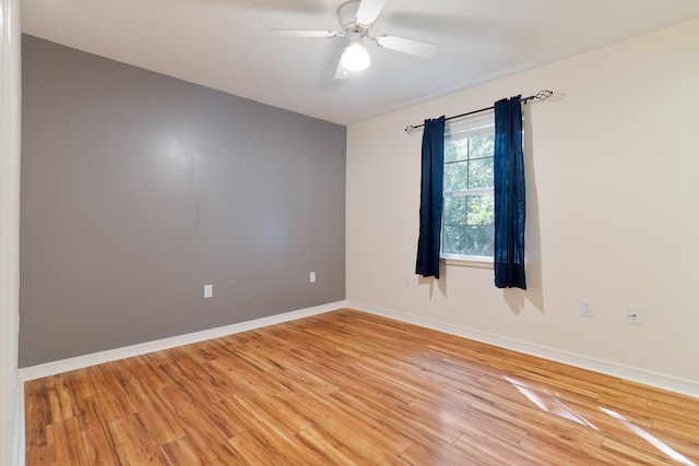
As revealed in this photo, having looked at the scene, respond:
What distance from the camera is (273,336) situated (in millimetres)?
3299

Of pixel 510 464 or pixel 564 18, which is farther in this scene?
pixel 564 18

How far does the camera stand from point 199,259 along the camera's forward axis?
3205 millimetres

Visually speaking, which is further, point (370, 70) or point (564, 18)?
point (370, 70)

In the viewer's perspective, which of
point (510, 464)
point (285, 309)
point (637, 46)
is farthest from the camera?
point (285, 309)

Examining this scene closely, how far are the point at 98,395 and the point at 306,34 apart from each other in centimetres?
255

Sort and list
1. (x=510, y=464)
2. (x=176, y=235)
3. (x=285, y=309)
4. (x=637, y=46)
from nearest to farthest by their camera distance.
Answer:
(x=510, y=464) < (x=637, y=46) < (x=176, y=235) < (x=285, y=309)

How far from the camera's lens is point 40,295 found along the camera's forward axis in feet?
7.93

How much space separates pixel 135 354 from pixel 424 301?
107 inches

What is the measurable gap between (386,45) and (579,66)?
1.64 meters

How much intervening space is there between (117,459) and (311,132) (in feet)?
11.4

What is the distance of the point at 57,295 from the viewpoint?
2482 millimetres

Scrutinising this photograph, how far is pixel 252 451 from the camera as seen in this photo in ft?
5.42

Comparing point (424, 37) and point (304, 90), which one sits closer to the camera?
point (424, 37)

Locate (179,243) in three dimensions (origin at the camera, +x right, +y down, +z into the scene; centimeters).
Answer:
(-154, 10, 308)

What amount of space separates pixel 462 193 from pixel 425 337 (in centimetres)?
146

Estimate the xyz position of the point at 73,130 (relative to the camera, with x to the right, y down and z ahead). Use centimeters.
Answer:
(-206, -77, 255)

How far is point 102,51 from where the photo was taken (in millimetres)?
2582

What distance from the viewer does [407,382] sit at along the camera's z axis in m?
2.36

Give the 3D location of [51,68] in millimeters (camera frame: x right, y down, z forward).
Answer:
(-2136, -1184, 2447)

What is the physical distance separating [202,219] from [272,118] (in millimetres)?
1360

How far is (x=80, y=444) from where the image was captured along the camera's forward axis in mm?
1686

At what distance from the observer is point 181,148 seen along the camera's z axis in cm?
307
